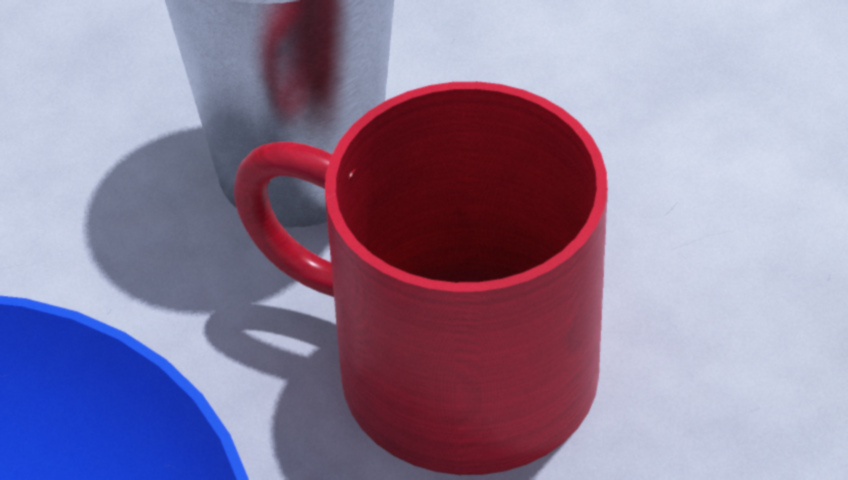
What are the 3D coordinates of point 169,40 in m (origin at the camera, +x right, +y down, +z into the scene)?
(-0.087, -0.068, 0.817)

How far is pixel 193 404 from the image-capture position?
645 mm

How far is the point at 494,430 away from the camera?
680mm

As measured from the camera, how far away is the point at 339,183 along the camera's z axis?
0.666m

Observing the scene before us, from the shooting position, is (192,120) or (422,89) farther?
(192,120)

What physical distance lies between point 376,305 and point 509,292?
3.9cm

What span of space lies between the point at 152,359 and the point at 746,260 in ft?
0.656

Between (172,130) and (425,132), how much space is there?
0.129 meters

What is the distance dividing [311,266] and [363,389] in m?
0.047

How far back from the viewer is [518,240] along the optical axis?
0.726 m

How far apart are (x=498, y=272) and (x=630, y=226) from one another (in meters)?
0.048

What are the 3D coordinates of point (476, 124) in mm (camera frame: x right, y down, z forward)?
(15, -34, 692)

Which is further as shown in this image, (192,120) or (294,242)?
(192,120)

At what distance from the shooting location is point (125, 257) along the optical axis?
2.474ft

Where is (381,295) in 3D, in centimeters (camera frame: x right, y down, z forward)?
(-1.2, 1.5, 64.5)

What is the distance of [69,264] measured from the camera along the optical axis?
75.3 centimetres

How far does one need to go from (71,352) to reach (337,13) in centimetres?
12.2

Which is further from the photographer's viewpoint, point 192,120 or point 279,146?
point 192,120

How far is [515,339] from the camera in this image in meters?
0.651

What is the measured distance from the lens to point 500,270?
0.740 m

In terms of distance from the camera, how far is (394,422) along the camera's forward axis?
2.255 feet
